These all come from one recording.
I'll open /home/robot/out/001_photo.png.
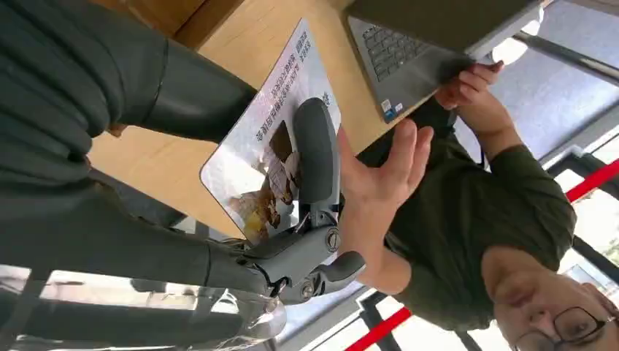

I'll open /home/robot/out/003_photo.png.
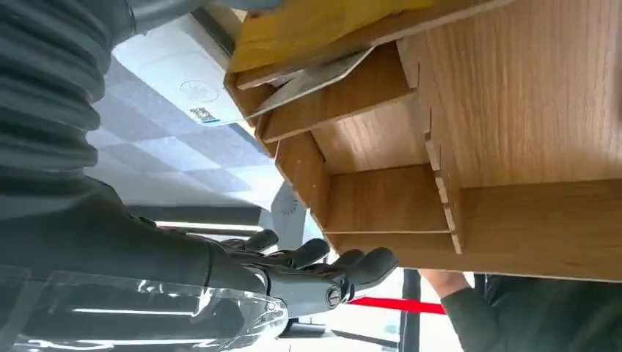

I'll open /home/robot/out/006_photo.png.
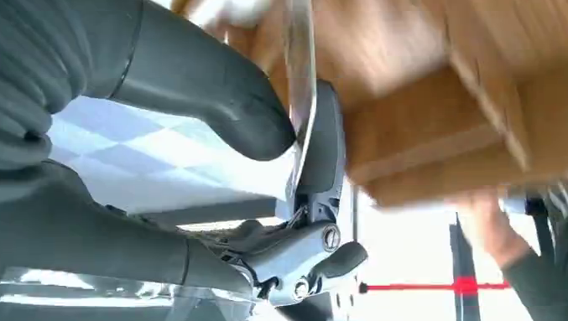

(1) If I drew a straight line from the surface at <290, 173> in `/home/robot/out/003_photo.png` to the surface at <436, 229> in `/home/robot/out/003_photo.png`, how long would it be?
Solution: 10.5cm
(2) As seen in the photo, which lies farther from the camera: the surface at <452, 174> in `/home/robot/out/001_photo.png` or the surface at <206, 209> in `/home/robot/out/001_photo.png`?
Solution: The surface at <452, 174> in `/home/robot/out/001_photo.png`
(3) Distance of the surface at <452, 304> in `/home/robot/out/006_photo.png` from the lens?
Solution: 276.1cm
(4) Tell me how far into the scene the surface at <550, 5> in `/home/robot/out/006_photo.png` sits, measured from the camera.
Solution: 16.0cm
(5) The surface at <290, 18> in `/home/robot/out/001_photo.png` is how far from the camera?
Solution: 42.0cm
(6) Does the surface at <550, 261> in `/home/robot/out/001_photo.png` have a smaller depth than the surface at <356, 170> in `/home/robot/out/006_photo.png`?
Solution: No
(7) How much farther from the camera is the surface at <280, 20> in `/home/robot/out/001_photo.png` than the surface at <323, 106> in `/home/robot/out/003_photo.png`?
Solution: 23.4cm
